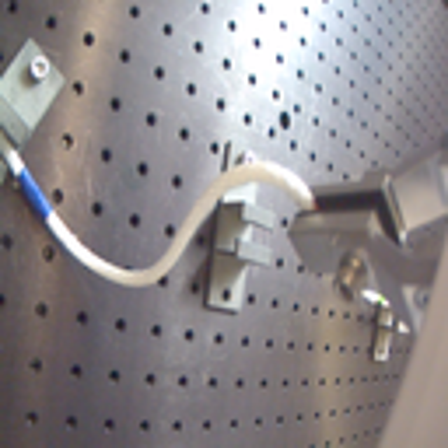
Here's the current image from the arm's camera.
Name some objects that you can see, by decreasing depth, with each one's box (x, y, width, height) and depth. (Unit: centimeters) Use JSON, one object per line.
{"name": "metal clamp block", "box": [374, 304, 22, 56], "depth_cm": 37.4}
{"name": "metal clamp block", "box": [206, 186, 67, 126], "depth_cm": 23.4}
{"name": "metal bolt", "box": [32, 56, 17, 28], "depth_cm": 16.6}
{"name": "metal clamp block", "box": [0, 38, 63, 112], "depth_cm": 16.4}

